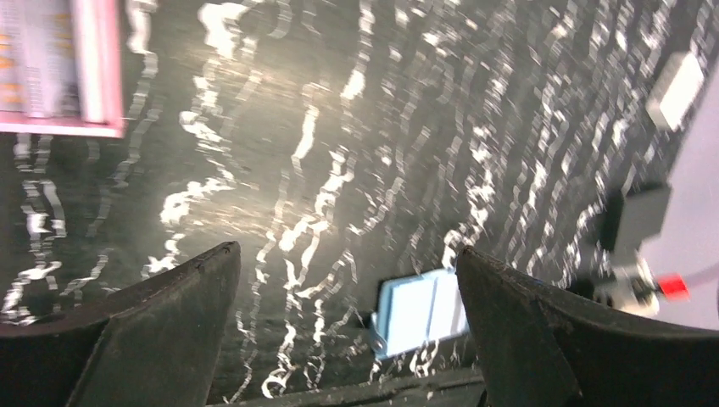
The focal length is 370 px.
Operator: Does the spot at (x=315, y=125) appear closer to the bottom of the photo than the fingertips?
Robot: No
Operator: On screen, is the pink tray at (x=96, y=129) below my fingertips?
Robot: No
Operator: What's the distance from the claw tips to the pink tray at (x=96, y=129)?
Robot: Approx. 0.160 meters
